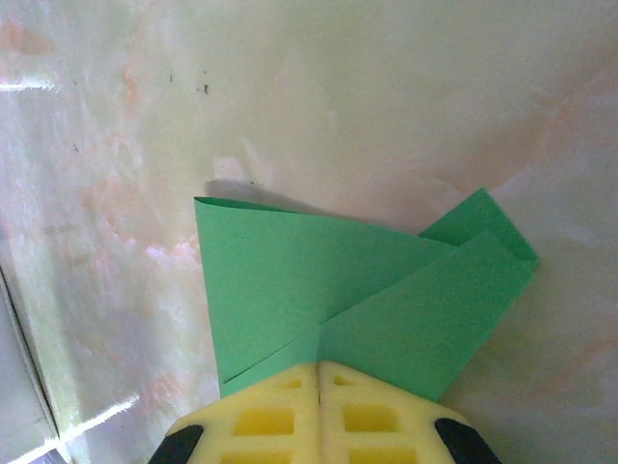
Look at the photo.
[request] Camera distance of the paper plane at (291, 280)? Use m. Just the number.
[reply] 0.091
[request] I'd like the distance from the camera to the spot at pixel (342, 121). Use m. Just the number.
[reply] 0.073
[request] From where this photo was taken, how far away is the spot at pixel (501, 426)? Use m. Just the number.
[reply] 0.066
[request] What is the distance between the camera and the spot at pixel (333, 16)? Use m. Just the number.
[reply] 0.068
